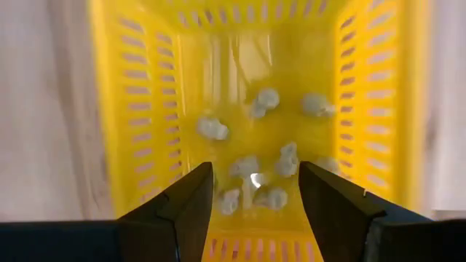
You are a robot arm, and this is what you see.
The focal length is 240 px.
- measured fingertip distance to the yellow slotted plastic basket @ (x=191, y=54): 7.9 cm
